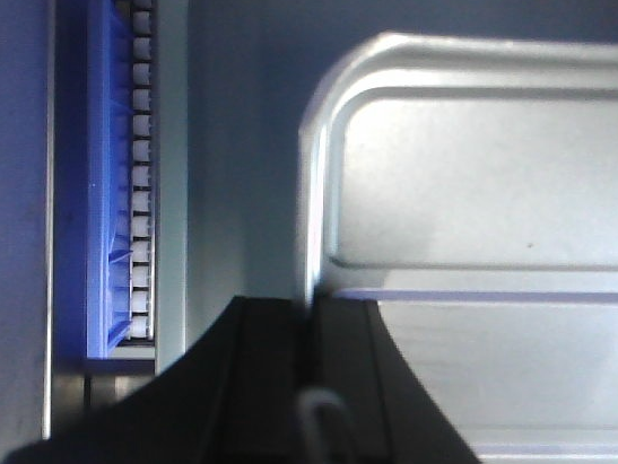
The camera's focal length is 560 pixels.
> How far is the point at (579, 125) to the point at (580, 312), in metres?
0.044 m
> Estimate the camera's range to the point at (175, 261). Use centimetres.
22.3 cm
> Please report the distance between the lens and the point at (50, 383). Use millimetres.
202 mm
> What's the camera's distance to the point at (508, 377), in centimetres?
14.1 cm
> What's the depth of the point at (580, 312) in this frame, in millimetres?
136 mm
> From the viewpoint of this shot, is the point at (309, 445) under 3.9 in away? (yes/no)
yes
